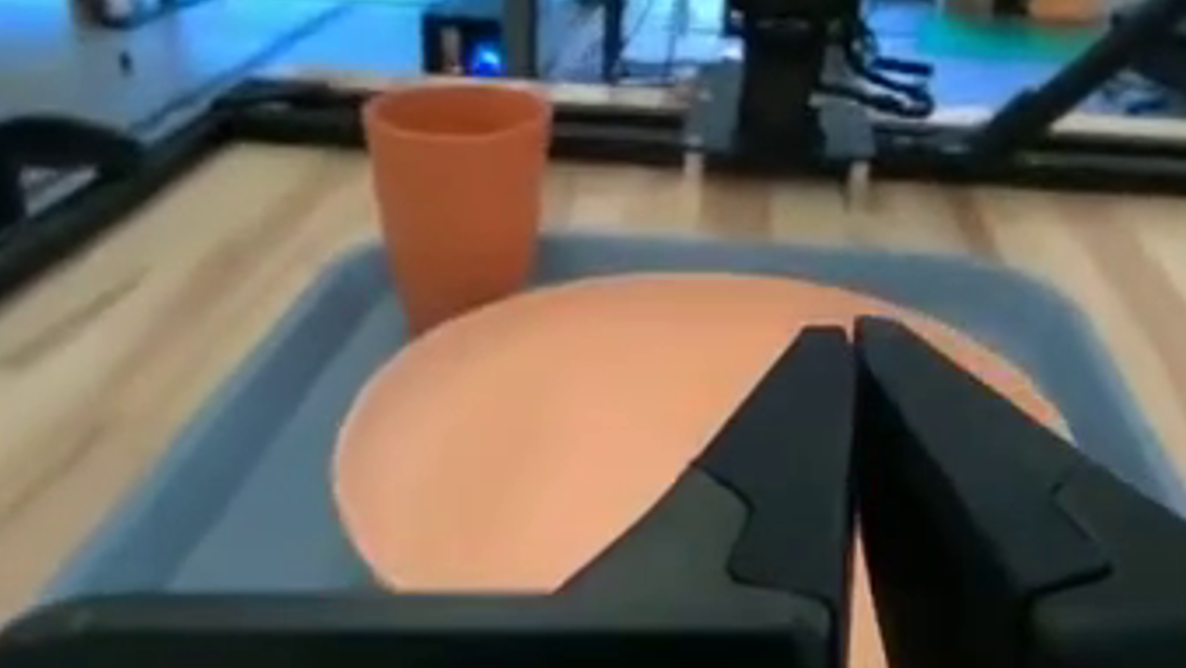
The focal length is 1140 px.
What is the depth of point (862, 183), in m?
0.736
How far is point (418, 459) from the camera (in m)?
0.405
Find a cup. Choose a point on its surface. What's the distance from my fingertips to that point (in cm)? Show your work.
Where the fingertips would meet: at (846, 373), depth: about 11.0 cm
Cup: at (456, 208), depth: about 46.6 cm
Ahead = object depth - fingertip depth = 46.6 - 11.0 = 35.6 cm
Right of the fingertips: about -12.7 cm
Down from the fingertips: about -0.5 cm
Straight-line distance = sqrt(ahead^2 + right^2 + down^2) = sqrt(35.6^2 + (-12.7)^2 + (-0.5)^2) = 37.8 cm
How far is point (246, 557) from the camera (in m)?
0.368
